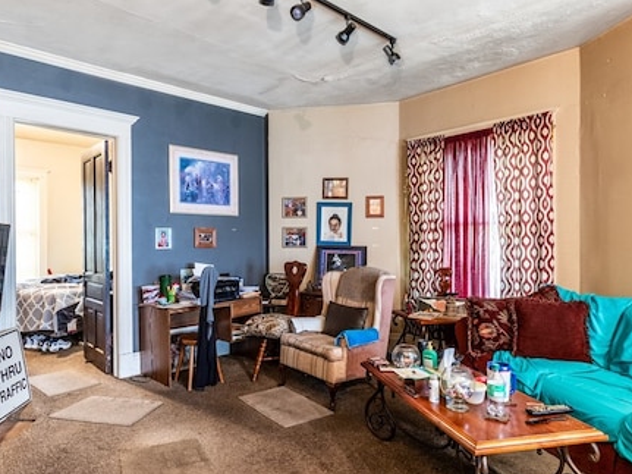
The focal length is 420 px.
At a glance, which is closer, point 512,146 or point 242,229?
point 512,146

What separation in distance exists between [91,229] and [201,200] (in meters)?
1.24

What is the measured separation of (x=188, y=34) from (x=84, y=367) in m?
3.30

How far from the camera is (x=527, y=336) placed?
10.1ft

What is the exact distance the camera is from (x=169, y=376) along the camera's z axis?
359cm

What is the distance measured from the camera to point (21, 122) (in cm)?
325

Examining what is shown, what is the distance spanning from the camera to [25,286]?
4.96 meters

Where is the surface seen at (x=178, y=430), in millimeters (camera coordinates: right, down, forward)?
(-944, 1318, 2801)

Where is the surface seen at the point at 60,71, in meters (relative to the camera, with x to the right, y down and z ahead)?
(-2.15, -1.39, 3.43)

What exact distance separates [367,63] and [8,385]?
3846 millimetres

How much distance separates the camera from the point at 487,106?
13.4 feet

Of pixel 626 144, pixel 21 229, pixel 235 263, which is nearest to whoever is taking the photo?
pixel 626 144

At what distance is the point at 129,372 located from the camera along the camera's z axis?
12.5ft

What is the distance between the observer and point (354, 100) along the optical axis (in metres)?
4.72

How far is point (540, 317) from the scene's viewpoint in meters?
3.07

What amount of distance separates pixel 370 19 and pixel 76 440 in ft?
11.4

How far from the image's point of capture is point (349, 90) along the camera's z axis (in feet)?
14.4

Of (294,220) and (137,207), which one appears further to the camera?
(294,220)

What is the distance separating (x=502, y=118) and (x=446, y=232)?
1168mm

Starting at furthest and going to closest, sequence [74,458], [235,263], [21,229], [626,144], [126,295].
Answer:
1. [21,229]
2. [235,263]
3. [126,295]
4. [626,144]
5. [74,458]

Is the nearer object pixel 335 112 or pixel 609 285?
pixel 609 285

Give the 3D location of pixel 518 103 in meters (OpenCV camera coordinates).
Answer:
(1.78, -1.18, 3.87)

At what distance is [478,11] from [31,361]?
5.20 m
